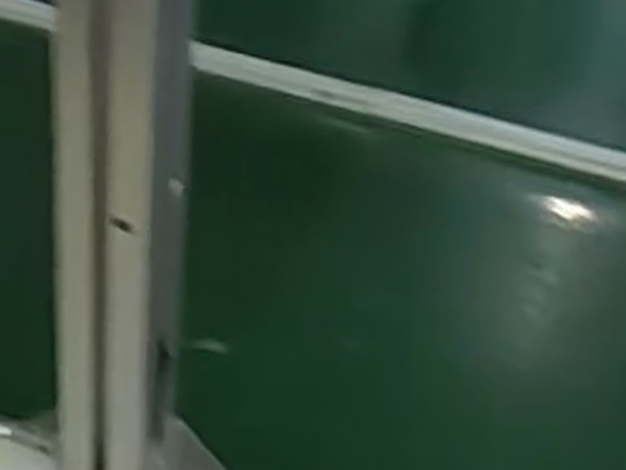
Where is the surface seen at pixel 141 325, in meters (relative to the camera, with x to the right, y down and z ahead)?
(-0.073, 0.038, 0.496)

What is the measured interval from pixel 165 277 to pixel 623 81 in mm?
832

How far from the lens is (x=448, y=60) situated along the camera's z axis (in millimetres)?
1264

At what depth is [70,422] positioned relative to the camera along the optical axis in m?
0.540

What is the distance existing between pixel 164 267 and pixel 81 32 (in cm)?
11.6

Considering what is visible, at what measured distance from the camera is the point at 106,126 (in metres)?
0.443

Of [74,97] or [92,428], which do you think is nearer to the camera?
[74,97]

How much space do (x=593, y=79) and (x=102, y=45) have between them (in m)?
0.892

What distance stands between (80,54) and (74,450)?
206 mm

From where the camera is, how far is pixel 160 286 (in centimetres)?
50.2

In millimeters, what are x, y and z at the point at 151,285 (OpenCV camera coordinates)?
(-67, 21, 486)

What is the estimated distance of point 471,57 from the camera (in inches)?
49.29

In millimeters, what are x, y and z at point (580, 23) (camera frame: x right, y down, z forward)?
(286, -225, 1214)

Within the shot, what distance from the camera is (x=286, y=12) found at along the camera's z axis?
1475 mm

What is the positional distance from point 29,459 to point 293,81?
446mm

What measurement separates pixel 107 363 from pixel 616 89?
843 mm

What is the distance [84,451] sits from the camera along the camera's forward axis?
0.547 metres

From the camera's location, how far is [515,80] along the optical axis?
1246 millimetres

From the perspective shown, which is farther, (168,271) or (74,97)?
(168,271)

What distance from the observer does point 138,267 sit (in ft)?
1.569
